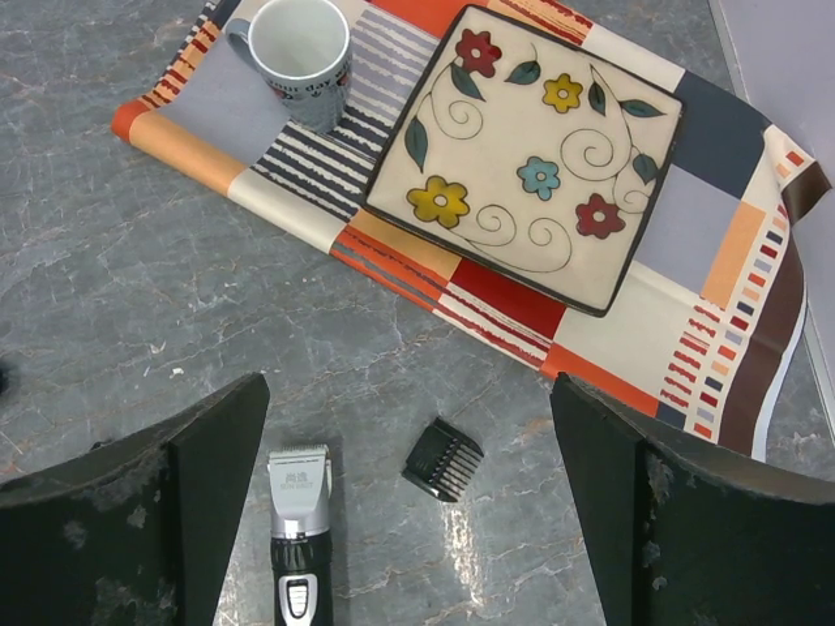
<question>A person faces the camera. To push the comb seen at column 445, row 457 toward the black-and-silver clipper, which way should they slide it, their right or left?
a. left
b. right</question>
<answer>b. right</answer>
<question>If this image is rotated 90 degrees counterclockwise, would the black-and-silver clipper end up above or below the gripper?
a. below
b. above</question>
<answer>a. below</answer>
